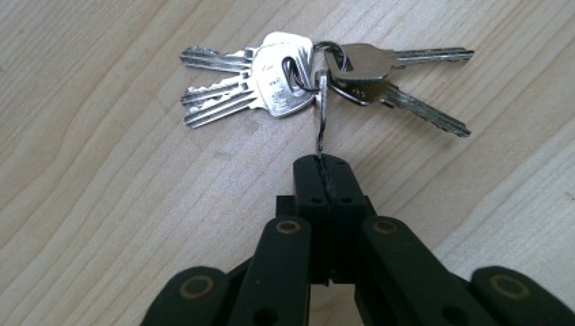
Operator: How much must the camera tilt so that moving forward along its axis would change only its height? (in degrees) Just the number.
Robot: 6
